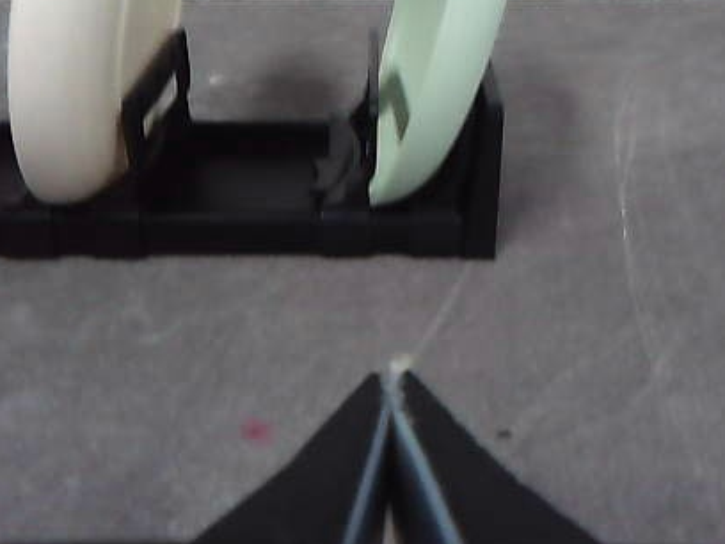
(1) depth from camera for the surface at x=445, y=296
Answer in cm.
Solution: Around 36.3 centimetres
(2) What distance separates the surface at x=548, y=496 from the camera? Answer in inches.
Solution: Around 10.7 inches
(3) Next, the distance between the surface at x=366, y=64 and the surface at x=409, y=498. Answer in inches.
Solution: Around 20.6 inches
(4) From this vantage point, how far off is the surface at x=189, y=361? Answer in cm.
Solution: Around 33.2 centimetres
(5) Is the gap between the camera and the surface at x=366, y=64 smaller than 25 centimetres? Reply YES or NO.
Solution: NO
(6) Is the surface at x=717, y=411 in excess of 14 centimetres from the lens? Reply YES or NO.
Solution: YES
